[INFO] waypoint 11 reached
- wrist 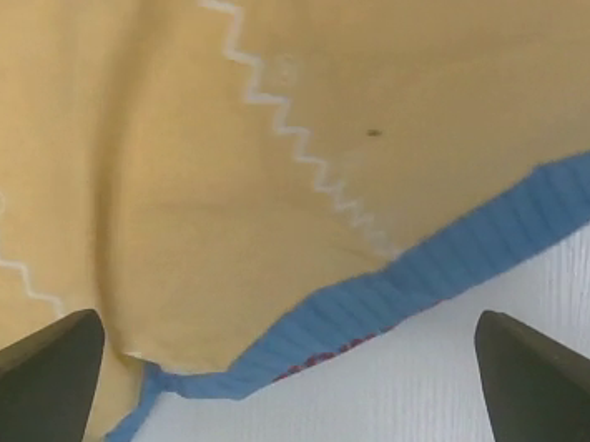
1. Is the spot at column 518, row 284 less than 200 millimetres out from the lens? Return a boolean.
False
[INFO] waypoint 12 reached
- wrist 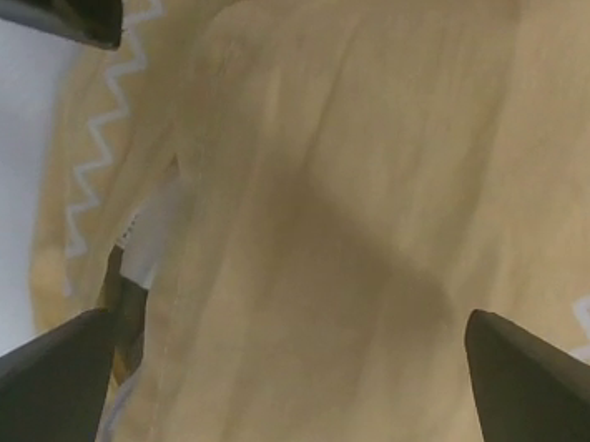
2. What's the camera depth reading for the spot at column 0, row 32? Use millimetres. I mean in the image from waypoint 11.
228 millimetres.
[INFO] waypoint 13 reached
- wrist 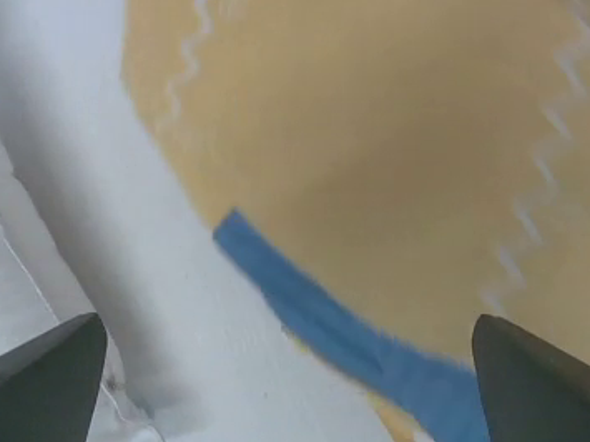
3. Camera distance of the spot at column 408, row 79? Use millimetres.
258 millimetres.
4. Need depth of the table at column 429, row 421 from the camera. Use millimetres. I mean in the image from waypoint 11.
377 millimetres.
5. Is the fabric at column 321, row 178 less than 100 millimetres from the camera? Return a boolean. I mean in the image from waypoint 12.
False
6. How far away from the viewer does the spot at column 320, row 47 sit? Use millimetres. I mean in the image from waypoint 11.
222 millimetres.
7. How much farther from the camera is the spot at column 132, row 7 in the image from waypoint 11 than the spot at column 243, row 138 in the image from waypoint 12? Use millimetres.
63 millimetres.
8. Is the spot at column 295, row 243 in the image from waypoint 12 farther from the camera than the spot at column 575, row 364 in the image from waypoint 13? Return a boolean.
True
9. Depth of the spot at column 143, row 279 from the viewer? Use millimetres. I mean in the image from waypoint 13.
473 millimetres.
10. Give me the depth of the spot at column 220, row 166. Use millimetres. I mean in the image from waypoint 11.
242 millimetres.
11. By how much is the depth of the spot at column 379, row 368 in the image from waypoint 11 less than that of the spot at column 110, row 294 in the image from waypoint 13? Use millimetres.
101 millimetres.
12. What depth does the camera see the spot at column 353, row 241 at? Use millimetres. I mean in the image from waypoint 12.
156 millimetres.
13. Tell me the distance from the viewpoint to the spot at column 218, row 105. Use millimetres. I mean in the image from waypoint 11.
231 millimetres.
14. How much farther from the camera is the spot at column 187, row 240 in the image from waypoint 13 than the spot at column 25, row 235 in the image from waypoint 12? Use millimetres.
194 millimetres.
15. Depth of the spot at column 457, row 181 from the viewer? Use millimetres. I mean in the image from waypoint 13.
252 millimetres.
